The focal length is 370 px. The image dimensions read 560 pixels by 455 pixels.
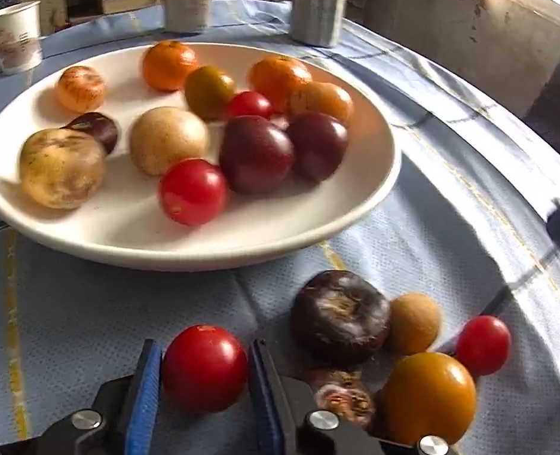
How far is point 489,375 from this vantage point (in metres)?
0.146

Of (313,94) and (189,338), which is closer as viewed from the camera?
(189,338)

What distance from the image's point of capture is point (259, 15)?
0.536m

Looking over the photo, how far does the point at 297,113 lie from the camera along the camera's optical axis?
21.5 centimetres

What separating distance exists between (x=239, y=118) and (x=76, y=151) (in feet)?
0.266

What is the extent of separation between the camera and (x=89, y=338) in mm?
131

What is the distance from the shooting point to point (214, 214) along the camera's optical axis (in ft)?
0.540

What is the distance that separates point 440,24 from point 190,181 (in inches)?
63.84

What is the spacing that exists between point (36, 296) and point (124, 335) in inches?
1.97

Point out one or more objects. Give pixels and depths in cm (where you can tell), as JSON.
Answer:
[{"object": "tan fruit", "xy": [413, 324], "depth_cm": 13.8}, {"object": "paper cup", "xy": [13, 36], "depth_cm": 29.9}, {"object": "yellow-orange fruit", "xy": [428, 396], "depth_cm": 10.5}, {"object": "white plate", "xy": [149, 250]}, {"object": "small red tomato", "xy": [482, 345], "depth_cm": 13.9}, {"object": "dark brown fruit", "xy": [340, 315], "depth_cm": 13.4}]

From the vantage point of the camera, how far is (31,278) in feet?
0.475

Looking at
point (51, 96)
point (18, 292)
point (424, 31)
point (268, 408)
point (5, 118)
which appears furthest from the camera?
point (424, 31)

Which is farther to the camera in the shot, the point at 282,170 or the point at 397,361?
the point at 282,170

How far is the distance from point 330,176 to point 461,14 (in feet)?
4.968

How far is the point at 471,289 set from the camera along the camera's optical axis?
0.182 meters

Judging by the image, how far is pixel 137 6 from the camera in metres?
1.051

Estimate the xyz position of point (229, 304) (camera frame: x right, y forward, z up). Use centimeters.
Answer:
(-2.1, 15.5, -3.3)

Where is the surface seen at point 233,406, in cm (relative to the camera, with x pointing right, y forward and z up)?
(-1.5, 12.4, -6.6)
